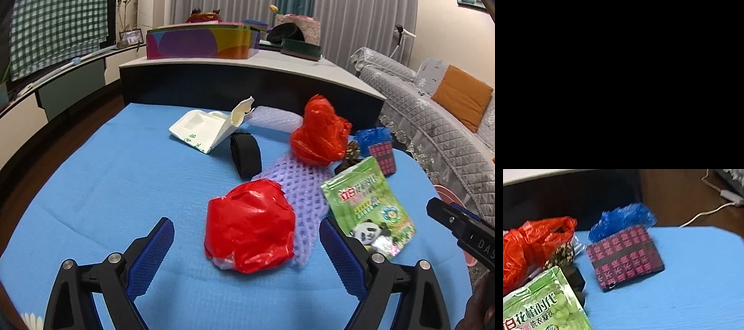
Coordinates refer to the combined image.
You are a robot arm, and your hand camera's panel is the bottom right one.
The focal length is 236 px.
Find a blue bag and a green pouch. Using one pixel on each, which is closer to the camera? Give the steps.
Blue bag: pixel (622, 218), depth ≈ 25.6 cm
Green pouch: pixel (545, 324), depth ≈ 20.4 cm
Comparison: 20.4 < 25.6
Answer: green pouch
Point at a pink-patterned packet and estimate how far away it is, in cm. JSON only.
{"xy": [624, 257], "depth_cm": 25.2}
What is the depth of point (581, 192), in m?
0.31
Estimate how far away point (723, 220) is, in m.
0.92
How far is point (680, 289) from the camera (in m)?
0.24
